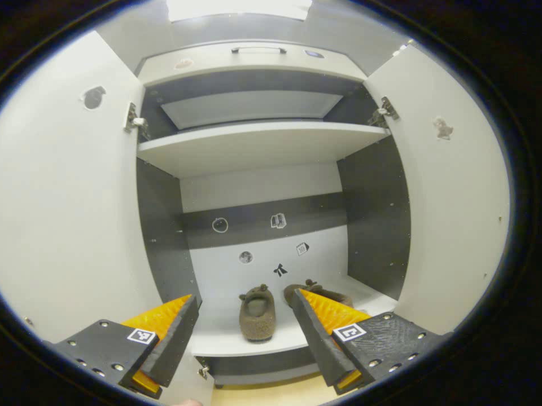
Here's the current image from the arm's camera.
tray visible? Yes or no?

no

Estimate how far from the lens the white shoe cabinet at (x=259, y=144) is.

around 32.1 cm

Identify the one closer to the camera: the point at (x=302, y=129) or the point at (x=126, y=273).

the point at (x=126, y=273)

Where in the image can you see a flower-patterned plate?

I don't see the flower-patterned plate anywhere in the frame.

